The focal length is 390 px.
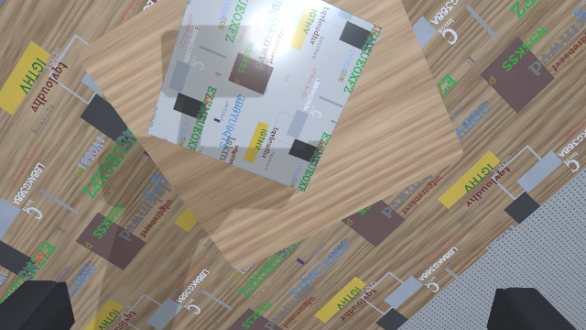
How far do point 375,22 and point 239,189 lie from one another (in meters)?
0.217

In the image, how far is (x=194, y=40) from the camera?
0.309m

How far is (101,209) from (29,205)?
7.4cm

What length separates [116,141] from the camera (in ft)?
1.305

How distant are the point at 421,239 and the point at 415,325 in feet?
3.740

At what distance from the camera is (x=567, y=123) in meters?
0.413

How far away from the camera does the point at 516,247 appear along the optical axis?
1.332 metres

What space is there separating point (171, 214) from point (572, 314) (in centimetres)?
163.2

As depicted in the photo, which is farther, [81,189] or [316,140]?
[81,189]

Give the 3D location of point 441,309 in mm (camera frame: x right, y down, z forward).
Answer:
(538, 521, 1413)

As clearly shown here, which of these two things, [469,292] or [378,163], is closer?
[378,163]

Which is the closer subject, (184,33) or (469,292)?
(184,33)

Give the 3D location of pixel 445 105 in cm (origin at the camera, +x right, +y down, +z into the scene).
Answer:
(15.6, -6.0, 40.0)

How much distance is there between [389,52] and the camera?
14.88 inches

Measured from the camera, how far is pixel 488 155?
0.422 m

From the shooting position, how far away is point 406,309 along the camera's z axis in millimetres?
493

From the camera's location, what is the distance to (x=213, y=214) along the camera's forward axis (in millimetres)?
432

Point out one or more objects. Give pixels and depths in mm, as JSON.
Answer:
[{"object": "box", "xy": [261, 82], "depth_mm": 323}]
